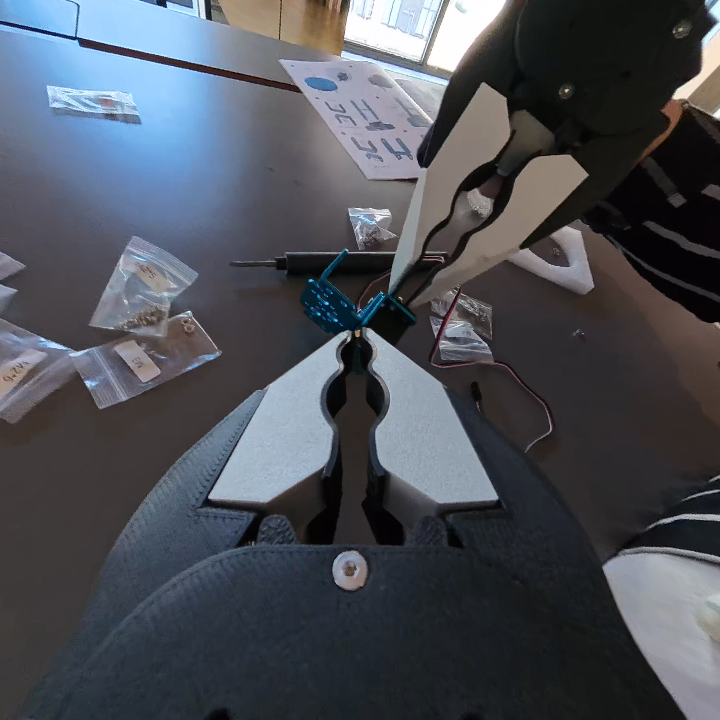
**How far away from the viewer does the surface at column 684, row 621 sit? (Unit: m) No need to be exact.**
0.14

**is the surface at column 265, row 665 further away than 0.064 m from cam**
No

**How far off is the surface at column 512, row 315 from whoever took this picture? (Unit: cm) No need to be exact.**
29

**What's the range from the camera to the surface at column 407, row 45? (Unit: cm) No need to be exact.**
302

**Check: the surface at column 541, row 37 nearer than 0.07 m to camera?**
No

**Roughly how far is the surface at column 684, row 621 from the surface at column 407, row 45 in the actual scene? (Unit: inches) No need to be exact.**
172

